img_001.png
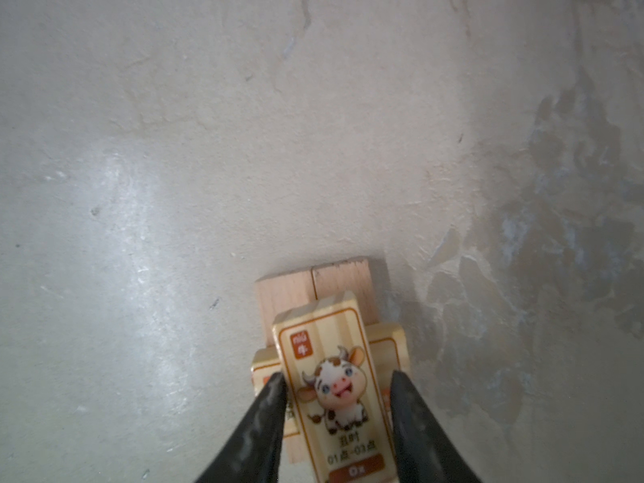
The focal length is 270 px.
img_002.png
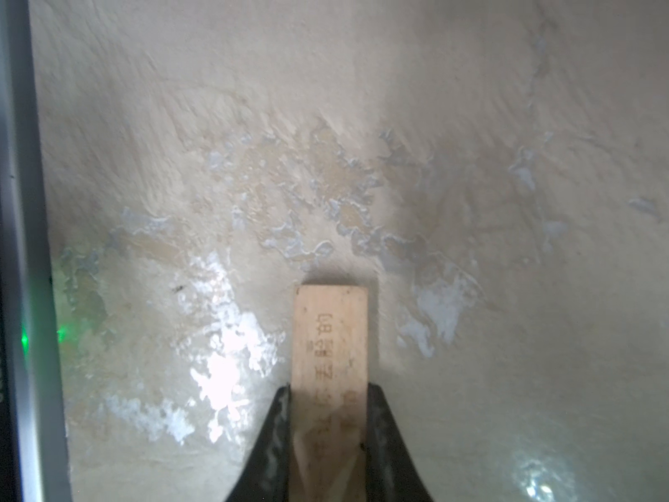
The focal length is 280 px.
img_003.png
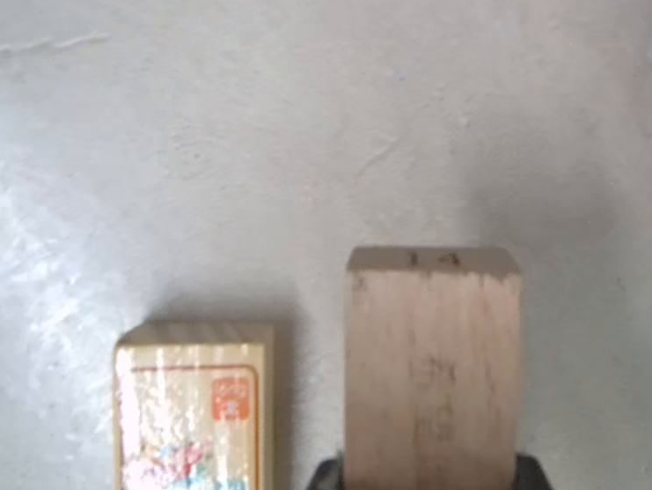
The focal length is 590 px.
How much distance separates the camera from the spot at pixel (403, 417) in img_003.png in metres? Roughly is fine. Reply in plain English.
Maybe 0.09 metres.

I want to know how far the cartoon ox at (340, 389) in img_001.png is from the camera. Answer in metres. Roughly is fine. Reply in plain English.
I'd estimate 0.09 metres.

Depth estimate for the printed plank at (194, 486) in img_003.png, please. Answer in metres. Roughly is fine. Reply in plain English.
It's roughly 0.13 metres from the lens.

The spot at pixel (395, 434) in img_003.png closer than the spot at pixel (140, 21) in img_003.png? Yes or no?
Yes.

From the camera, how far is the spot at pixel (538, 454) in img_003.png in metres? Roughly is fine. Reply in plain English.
Maybe 0.14 metres.

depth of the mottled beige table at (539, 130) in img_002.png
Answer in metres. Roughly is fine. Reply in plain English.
I'd estimate 0.12 metres.

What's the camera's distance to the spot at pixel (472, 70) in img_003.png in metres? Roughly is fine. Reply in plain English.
It's 0.13 metres away.

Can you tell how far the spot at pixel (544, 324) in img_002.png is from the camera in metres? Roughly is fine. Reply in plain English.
That's 0.11 metres.

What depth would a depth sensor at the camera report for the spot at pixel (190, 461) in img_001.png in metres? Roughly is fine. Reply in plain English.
About 0.13 metres.

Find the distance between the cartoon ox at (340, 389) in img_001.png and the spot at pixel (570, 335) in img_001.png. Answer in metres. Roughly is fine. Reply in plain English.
I get 0.13 metres.

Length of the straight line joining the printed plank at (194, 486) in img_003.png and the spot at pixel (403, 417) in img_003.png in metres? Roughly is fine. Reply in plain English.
Approximately 0.06 metres.

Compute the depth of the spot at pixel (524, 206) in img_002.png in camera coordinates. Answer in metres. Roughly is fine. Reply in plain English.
Maybe 0.11 metres.

